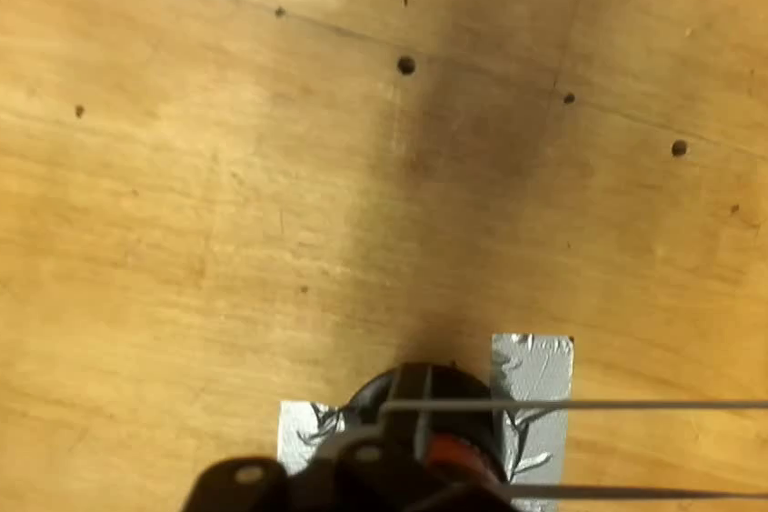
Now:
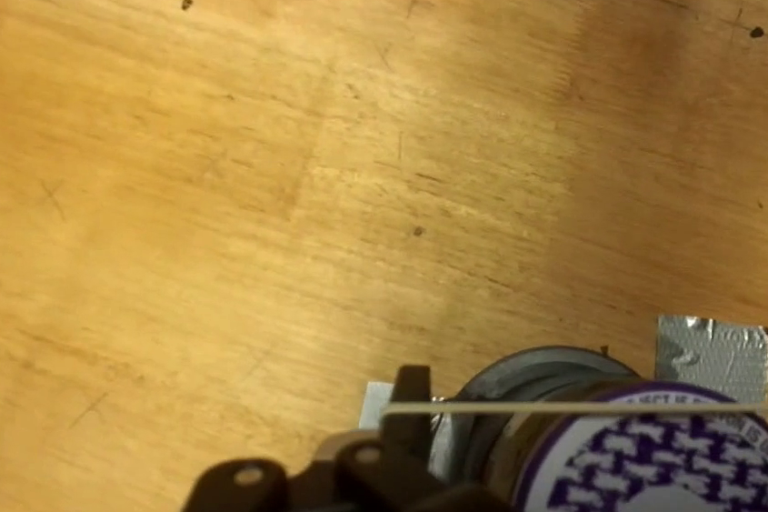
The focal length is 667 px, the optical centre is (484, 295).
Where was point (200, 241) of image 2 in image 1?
[134, 312]
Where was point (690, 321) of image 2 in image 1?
[515, 337]
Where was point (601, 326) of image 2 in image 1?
[449, 347]
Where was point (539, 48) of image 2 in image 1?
[388, 127]
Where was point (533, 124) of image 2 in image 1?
[388, 193]
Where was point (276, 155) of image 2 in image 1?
[182, 238]
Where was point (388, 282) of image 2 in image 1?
[286, 329]
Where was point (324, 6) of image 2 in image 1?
[200, 103]
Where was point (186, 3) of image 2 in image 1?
[79, 110]
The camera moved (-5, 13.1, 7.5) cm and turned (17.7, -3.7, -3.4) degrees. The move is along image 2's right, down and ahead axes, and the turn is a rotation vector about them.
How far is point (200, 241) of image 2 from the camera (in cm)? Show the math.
In image 1: (134, 312)
Lens distortion: small
Without the rotation = (134, 312) rotated by (-17.7, 3.7, 3.4) degrees = (164, 502)
Disparity in y = 502 − 241 = 261 px
Pixels from centre = 502 − 295 = 207 px
Depth = (focal length × move down − pixels from centre × move ahead) ÷ disparity = (667 × 13.1 − 207 × 7.5) ÷ 261 = (8737.7 − 1552.5) ÷ 261 = 7185.2 ÷ 261 = 27.5 cm
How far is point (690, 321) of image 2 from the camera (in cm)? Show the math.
In image 1: (515, 337)
Lens distortion: small
Without the rotation = (515, 337) rotated by (-17.7, 3.7, 3.4) degrees = (553, 559)
Disparity in y = 559 − 321 = 238 px
Pixels from centre = 559 − 295 = 264 px
Depth = (focal length × move down − pixels from centre × move ahead) ÷ disparity = (667 × 13.1 − 264 × 7.5) ÷ 238 = (8737.7 − 1980) ÷ 238 = 6757.7 ÷ 238 = 28.4 cm
